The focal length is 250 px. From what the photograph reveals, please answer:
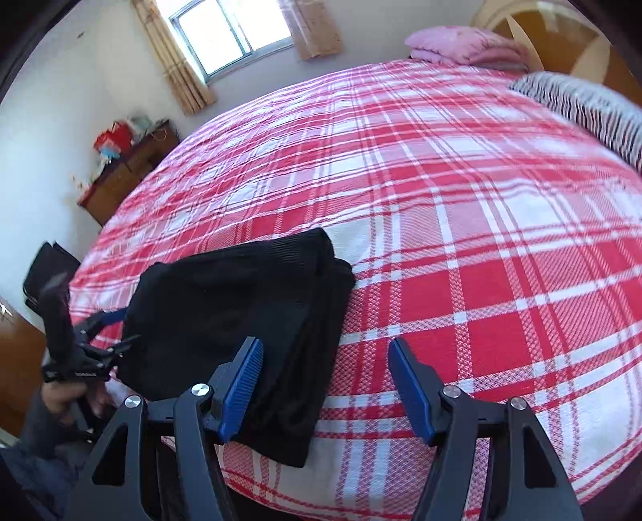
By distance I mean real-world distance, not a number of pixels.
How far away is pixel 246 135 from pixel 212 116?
1.972 meters

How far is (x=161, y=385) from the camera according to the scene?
0.536 ft

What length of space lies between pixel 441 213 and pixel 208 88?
2.581 metres

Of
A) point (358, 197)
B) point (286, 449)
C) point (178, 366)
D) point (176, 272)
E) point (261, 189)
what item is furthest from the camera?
point (261, 189)

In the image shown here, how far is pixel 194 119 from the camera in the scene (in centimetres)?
189.2

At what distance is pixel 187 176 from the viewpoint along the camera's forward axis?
0.567m

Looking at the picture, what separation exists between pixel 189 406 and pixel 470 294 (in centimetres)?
15.6

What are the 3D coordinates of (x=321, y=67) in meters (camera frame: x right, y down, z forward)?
(-0.019, -1.759, 1.526)

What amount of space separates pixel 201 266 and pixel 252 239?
0.273ft

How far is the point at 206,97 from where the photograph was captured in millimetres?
1671

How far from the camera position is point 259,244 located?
18.9 cm

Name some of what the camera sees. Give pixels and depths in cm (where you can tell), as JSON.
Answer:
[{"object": "black bag", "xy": [48, 265]}, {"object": "wooden dresser", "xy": [129, 172], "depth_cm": 147.1}]

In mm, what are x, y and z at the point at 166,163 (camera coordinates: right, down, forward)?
(-699, -503, 851)

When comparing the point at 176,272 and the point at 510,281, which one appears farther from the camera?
the point at 176,272

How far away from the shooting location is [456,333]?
126 millimetres

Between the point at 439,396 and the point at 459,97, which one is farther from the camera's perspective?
the point at 459,97

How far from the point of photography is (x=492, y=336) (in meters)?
0.115

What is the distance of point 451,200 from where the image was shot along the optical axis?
18.5cm
